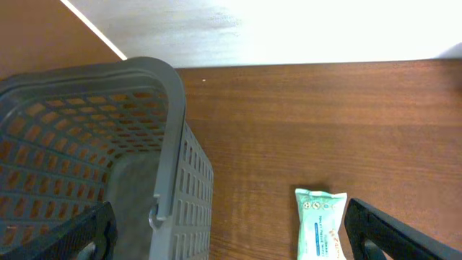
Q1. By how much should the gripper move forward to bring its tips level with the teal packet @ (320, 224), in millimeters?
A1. 206 millimeters more.

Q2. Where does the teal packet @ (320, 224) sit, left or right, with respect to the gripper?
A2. It's right for the teal packet @ (320, 224).

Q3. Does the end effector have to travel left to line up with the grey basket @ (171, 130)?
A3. yes

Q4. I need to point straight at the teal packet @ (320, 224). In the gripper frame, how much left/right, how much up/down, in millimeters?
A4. You'd move 146 millimeters right and 235 millimeters down.

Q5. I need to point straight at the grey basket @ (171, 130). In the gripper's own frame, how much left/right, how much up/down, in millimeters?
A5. Move 56 millimeters left and 24 millimeters down.

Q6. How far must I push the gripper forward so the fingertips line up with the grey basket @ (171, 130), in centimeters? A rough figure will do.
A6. 13 centimeters from the fingertips.

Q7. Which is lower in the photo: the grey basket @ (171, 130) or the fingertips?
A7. The fingertips are lower in the photo.

